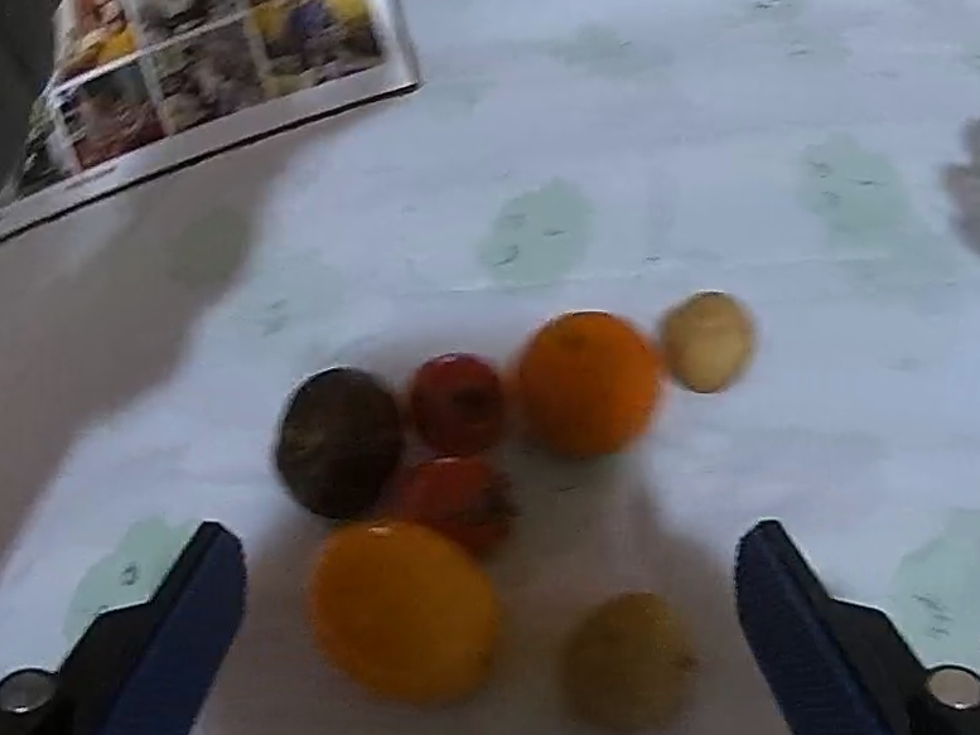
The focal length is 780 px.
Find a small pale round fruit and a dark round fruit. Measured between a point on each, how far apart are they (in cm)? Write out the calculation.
Small pale round fruit: at (705, 339), depth ≈ 20.3 cm
Dark round fruit: at (341, 436), depth ≈ 19.5 cm
Gap across the image ≈ 9.9 cm
Depth gap = 20.3 - 19.5 = 0.8 cm
Straight-line distance = √(gap across the image² + depth gap²) = √(9.9² + 0.8²) = 9.9 cm
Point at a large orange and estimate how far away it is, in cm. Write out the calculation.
Pixel: (587, 378)
Edge pixels: (513, 385), (661, 385)
Size in the image = 661 - 513 = 148 px
Real size ≈ 3.7 cm
Depth = focal length × real size / size in the image = 780 × 3.7 / 148 = 19.5 cm
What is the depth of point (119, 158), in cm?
41.4
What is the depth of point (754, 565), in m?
0.105
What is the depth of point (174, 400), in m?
0.259
